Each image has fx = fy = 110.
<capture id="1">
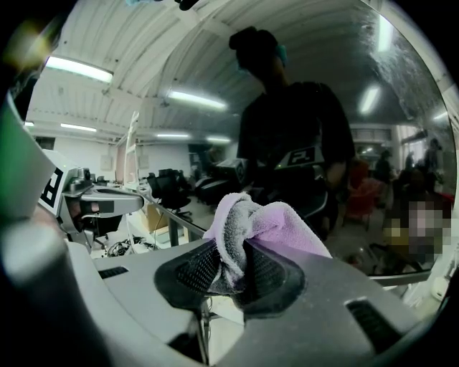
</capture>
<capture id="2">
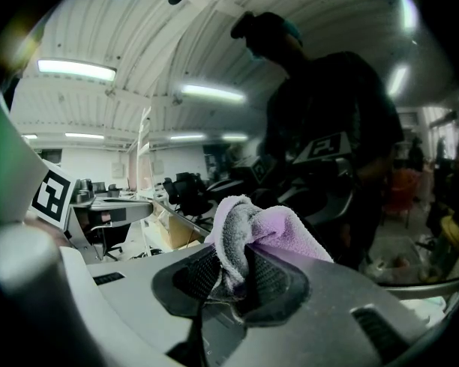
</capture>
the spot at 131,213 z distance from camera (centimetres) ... 15
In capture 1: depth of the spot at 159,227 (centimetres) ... 94
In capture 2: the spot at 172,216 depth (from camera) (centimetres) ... 76
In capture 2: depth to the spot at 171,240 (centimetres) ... 75
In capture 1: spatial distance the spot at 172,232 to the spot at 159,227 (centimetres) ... 53
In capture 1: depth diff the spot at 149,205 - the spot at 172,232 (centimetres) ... 28
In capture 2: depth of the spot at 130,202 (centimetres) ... 17
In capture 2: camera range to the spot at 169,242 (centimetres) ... 77
